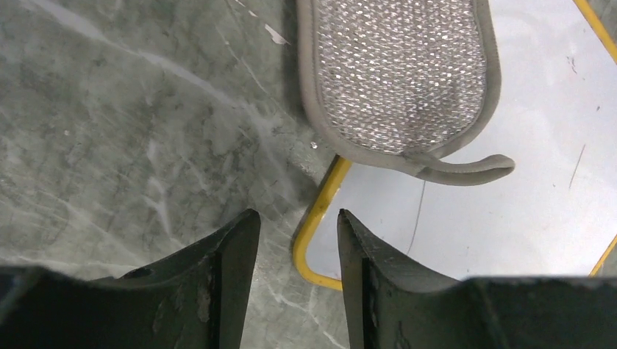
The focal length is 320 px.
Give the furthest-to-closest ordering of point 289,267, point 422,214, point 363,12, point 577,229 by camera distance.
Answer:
point 577,229, point 422,214, point 289,267, point 363,12

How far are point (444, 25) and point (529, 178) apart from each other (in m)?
0.136

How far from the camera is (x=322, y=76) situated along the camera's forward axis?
135 millimetres

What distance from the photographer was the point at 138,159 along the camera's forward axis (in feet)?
0.415

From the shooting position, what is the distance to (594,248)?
0.284m

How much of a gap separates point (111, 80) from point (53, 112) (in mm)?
23

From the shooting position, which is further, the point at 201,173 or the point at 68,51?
the point at 201,173

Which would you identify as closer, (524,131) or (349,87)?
(349,87)

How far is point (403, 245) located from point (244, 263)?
11.6cm

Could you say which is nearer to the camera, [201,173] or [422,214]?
[201,173]

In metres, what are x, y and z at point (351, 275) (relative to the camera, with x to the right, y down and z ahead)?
(0.013, 0.030, 0.096)

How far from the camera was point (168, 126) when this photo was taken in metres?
0.127

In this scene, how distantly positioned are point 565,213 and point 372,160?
0.674 feet

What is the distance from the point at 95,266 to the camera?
0.436 feet

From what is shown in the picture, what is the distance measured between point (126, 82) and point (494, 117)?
0.194m

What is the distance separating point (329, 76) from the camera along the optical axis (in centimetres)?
13.6

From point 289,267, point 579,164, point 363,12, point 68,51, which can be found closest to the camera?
point 68,51

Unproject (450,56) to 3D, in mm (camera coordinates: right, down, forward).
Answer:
(68, -57, 152)

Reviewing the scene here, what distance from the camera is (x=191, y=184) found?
0.451 ft

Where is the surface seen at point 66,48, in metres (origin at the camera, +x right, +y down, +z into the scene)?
(-0.083, -0.043, 0.107)

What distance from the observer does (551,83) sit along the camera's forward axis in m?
0.198

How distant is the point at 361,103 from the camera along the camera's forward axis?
143 mm
